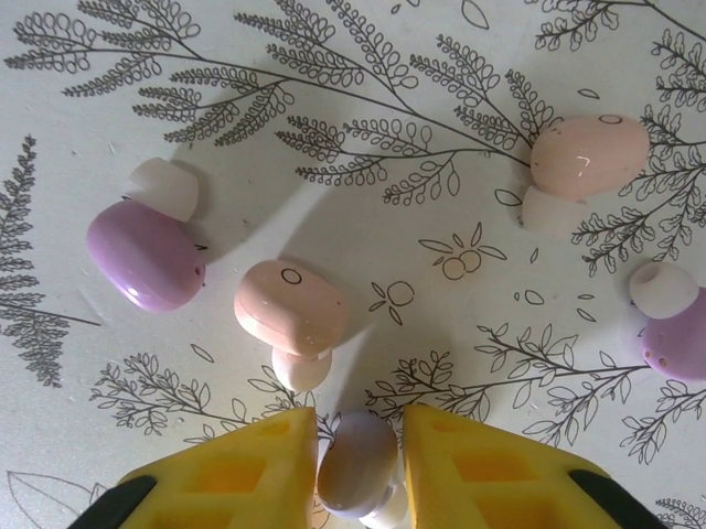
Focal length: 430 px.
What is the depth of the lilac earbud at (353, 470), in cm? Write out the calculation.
Real size ≈ 1.6 cm
Endpoints: (319, 470), (394, 470)
Apparent size = 394 - 319 = 75 px
Depth = focal length × real size / apparent size = 430 × 1.6 / 75 = 9.2 cm
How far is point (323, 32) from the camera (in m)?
0.082
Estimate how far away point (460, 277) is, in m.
0.094
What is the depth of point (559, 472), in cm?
6.3
